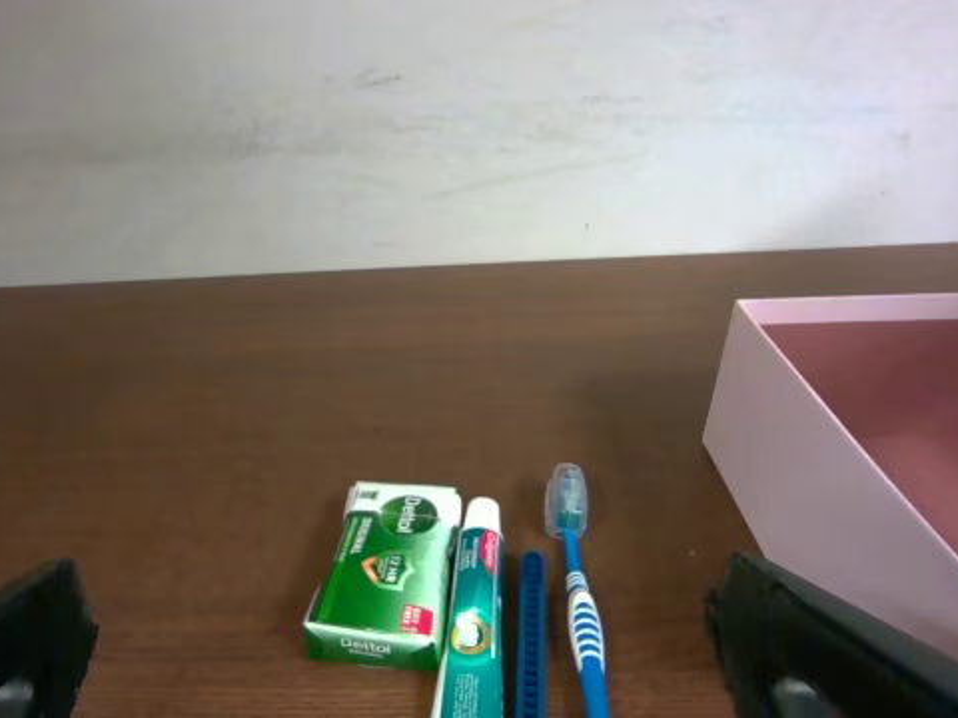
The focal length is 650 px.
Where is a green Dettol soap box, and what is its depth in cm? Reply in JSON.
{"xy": [376, 615], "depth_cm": 26.3}
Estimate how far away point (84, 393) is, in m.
0.472
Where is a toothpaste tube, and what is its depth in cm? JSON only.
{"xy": [470, 687], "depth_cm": 24.7}
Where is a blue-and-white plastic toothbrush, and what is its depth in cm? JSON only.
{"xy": [567, 487], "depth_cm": 32.6}
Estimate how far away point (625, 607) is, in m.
0.292
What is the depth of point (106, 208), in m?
0.610
